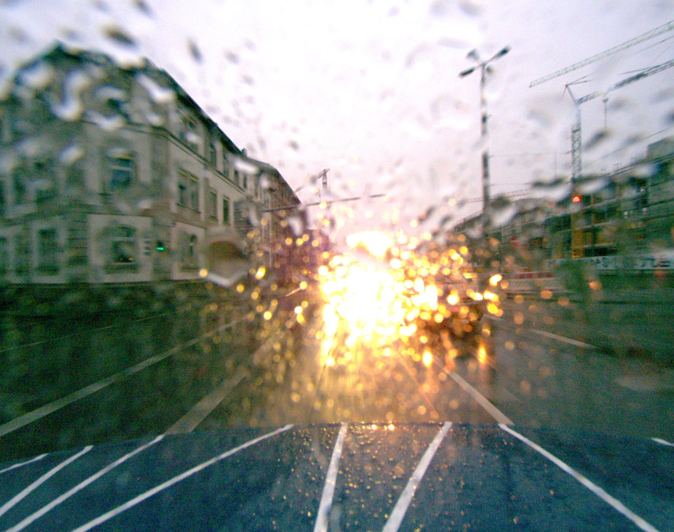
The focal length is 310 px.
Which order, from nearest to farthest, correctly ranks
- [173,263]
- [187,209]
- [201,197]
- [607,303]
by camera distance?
[607,303]
[173,263]
[187,209]
[201,197]

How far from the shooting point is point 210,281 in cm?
2169

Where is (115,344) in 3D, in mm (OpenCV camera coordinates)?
(-11016, 3931, 15545)

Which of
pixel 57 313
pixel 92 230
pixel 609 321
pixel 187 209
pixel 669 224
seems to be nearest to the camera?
pixel 609 321

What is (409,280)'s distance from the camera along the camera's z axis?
10.5 metres

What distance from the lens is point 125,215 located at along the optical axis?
52.3 feet

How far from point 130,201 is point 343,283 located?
11.7 metres

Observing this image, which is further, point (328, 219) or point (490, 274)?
point (328, 219)

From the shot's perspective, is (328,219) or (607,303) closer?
(607,303)

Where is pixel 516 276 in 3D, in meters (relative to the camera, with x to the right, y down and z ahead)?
(8.56, 0.50, 14.29)

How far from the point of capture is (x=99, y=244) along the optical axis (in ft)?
50.7

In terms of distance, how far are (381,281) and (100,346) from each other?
19409 mm

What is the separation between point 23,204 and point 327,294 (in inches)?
707

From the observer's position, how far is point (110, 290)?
51.3 ft

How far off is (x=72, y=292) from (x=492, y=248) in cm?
2076

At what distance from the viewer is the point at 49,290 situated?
1616cm

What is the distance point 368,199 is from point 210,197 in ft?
40.7

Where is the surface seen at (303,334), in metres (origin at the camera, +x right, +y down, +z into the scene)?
(-0.87, 1.81, 8.08)

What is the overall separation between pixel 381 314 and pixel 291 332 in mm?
3863

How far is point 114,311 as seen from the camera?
15650mm

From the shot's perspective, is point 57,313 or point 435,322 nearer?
point 435,322

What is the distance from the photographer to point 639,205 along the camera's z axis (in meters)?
45.0

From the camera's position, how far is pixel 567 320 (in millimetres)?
12632
